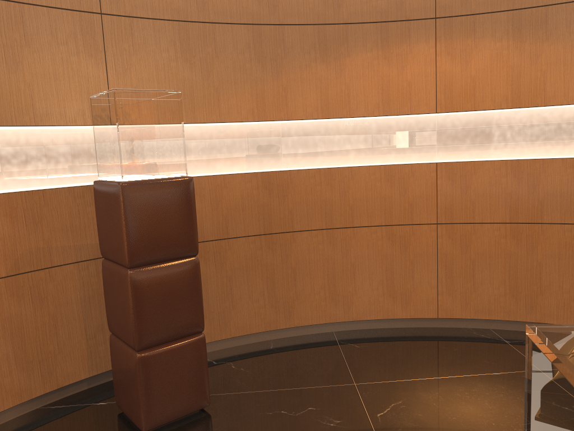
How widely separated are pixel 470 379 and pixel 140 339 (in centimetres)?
221

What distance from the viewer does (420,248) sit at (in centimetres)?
425

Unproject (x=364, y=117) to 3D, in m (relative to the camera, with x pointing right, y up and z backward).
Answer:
(0.64, 0.82, -4.12)

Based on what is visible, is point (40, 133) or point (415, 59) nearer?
point (40, 133)

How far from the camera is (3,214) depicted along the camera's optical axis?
304cm

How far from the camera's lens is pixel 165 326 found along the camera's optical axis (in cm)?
291

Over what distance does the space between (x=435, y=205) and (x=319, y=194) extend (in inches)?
38.7

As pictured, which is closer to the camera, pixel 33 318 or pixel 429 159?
pixel 33 318

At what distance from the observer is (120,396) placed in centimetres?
310

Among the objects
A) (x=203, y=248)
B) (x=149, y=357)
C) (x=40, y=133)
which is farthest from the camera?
(x=203, y=248)

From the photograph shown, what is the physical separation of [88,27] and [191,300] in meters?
1.96

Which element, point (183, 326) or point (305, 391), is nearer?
point (183, 326)

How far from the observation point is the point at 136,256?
278cm

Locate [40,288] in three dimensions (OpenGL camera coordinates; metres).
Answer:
(-1.61, -0.47, -3.24)

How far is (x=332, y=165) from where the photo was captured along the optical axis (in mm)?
4153

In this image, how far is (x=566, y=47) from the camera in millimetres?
3738

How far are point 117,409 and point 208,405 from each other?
62cm

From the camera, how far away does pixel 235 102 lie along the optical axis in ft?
12.8

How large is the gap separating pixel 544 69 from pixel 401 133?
1.16 m

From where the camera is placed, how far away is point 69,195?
333 centimetres

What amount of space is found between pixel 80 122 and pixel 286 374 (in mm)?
2273

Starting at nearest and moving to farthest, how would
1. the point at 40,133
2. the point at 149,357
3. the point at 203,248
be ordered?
the point at 149,357, the point at 40,133, the point at 203,248

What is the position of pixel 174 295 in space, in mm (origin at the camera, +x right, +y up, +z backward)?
(-665, -470, -2928)
